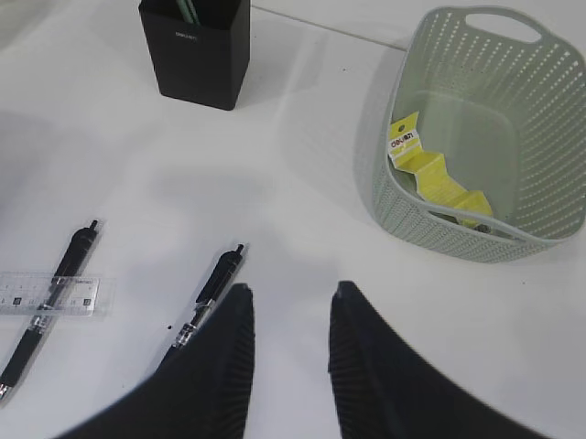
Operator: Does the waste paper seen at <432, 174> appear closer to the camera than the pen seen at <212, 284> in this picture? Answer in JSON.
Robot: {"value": false}
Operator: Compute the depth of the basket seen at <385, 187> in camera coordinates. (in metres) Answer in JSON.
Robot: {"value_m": 0.340}
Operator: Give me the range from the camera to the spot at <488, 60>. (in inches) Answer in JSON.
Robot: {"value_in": 17.0}
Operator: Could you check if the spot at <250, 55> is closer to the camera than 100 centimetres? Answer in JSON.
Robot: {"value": true}
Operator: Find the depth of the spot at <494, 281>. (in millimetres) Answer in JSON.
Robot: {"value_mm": 385}
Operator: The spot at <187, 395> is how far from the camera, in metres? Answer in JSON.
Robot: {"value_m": 0.070}
